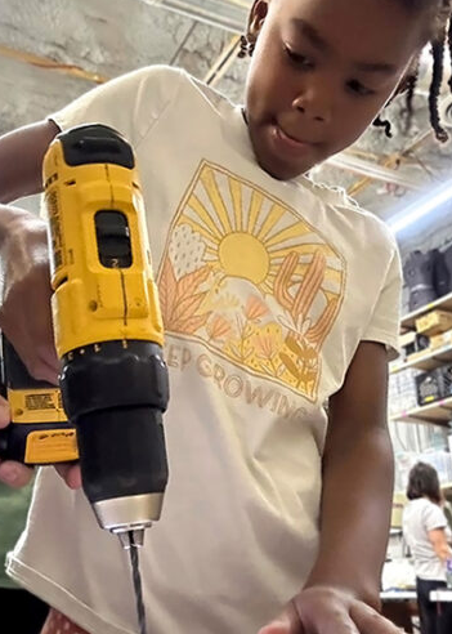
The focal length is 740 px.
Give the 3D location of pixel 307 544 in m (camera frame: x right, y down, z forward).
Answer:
(0.08, 0.24, 0.78)

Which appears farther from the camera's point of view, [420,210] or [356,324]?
[420,210]

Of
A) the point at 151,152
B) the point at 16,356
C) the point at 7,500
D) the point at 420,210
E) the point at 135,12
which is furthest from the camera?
the point at 420,210

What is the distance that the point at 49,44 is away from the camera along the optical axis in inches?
143

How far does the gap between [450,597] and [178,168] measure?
124 inches

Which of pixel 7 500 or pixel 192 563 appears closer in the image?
pixel 192 563

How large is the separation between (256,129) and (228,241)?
0.16 metres

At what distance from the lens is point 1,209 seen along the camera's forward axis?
64cm

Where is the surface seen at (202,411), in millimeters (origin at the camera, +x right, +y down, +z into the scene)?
(-24, 98, 773)

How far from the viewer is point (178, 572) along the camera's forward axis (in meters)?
0.72

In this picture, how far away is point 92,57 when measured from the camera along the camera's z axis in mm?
3725

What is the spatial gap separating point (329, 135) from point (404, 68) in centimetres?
13

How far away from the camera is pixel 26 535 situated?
2.46ft

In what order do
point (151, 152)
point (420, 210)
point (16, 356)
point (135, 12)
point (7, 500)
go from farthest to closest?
point (420, 210) > point (135, 12) > point (7, 500) > point (151, 152) > point (16, 356)

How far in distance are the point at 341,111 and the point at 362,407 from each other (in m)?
0.36

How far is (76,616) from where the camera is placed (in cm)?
69

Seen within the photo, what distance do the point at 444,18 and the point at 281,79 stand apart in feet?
0.83

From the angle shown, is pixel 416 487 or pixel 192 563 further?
pixel 416 487

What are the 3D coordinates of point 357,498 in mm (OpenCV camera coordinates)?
(142, 195, 801)

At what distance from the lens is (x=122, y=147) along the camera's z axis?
23.4 inches

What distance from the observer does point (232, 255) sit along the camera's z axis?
0.87 meters

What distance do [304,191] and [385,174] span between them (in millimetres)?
3559

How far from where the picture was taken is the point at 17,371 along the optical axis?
69 centimetres
